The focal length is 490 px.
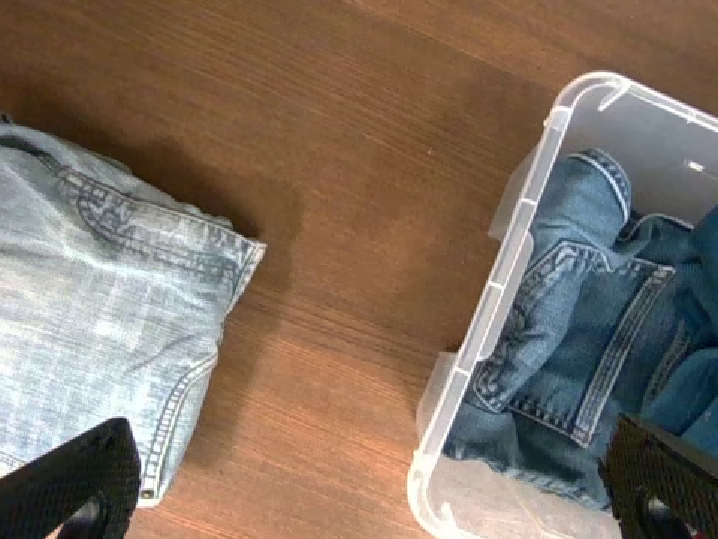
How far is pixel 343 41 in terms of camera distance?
1.348ft

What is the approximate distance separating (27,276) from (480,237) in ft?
1.111

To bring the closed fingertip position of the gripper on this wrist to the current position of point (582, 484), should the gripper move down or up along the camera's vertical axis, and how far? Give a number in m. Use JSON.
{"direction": "down", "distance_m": 0.117}

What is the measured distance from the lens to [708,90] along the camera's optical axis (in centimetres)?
40.7

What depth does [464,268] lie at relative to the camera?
1.313ft

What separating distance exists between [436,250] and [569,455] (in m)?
0.182

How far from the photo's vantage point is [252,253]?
36.8 cm

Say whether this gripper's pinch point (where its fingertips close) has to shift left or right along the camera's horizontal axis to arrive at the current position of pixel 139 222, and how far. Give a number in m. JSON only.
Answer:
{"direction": "left", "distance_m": 0.153}

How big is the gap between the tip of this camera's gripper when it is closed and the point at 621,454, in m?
0.047

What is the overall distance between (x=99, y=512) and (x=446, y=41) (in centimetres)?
42.0

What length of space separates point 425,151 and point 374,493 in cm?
28.4

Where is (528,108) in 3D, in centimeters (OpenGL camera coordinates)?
(14.5, 13.7, -40.7)

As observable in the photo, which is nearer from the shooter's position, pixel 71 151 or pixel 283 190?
pixel 71 151

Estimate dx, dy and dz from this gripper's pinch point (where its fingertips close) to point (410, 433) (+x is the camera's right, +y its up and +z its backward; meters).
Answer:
(0.039, -0.100, -0.299)

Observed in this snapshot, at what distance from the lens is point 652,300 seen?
0.335 meters

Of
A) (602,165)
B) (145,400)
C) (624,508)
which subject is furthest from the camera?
(145,400)

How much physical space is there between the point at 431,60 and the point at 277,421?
326 millimetres

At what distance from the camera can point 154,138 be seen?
0.407m

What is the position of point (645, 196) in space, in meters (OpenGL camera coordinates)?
(0.221, 0.056, -0.364)

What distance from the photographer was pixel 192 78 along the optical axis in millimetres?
410

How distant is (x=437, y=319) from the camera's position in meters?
0.398

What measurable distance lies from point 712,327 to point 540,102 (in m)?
0.220

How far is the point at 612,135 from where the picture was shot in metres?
0.306

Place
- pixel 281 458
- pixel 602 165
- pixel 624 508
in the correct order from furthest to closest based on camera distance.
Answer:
pixel 281 458, pixel 602 165, pixel 624 508

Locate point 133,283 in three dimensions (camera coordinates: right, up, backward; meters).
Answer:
(-0.156, -0.010, -0.343)

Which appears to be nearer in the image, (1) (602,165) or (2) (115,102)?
(1) (602,165)
